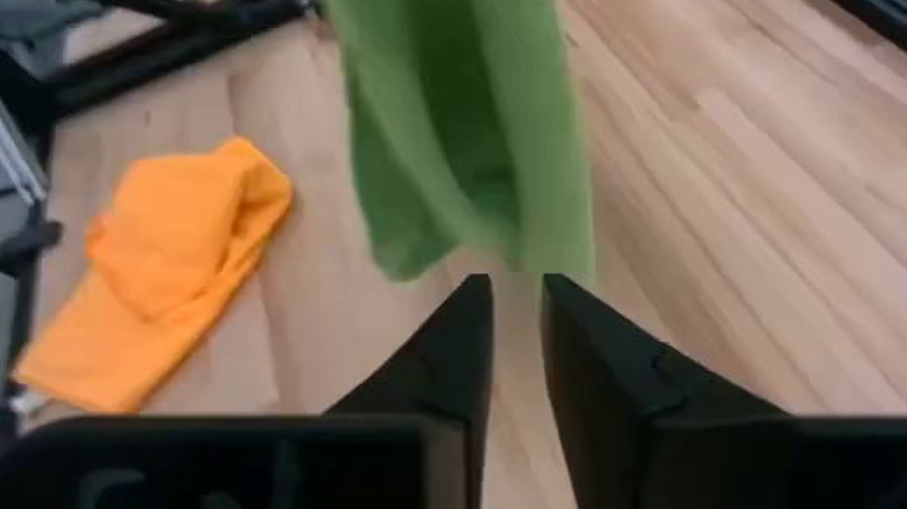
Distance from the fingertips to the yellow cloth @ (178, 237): 40.5 cm.
